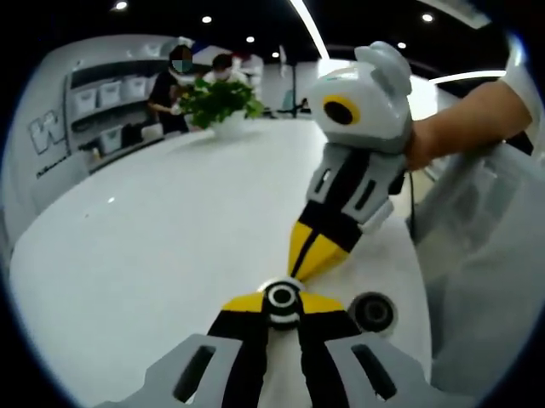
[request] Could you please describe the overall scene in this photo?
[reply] A gripper with yellow-tipped fingers holds a small round part over a white table, while a second hand-held gripper with yellow tips reaches towards it. Another dark round part lies on the table nearby. In the background there are a leafy green plant, shelves with bins and a couple of people.
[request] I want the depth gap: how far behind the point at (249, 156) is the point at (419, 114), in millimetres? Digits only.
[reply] 2739
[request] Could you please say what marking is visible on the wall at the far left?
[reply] A large letter W
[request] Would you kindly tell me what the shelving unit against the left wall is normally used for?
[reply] It is normally used for storing and organising things.
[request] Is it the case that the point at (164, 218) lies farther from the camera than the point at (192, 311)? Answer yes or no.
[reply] Yes.
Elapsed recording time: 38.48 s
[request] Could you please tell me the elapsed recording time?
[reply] 38.48 s
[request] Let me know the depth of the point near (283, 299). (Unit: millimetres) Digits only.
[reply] 121
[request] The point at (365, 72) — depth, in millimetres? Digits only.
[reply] 82
